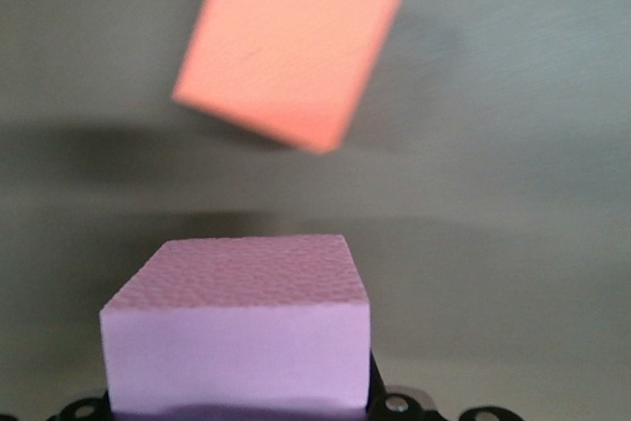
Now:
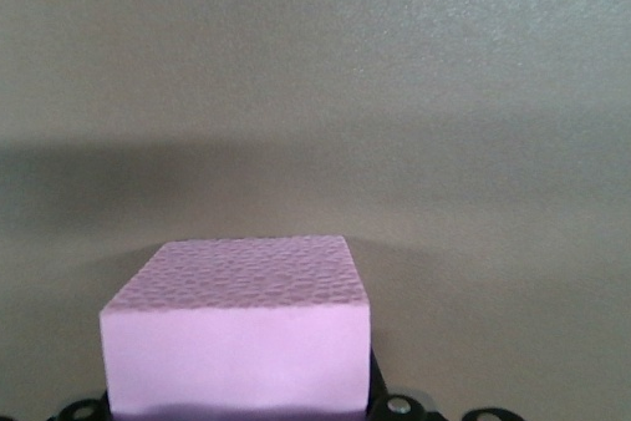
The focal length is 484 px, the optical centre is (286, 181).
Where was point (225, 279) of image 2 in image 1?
moved
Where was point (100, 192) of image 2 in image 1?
out of view
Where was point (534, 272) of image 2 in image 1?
out of view
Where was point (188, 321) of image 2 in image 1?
moved
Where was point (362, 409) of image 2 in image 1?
on the gripper
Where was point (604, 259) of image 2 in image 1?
out of view
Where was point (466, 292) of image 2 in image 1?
out of view
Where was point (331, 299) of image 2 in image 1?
moved
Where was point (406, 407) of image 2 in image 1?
on the gripper
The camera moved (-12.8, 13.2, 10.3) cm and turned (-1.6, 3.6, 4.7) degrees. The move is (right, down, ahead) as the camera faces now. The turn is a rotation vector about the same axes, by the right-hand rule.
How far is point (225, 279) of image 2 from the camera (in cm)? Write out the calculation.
Match in image 1: it moved, so can't triangulate
Estimated depth ~ 12.2 cm
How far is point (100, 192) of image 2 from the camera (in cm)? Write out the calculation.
Match in image 1: out of view, so can't triangulate
Estimated depth ~ 15.5 cm
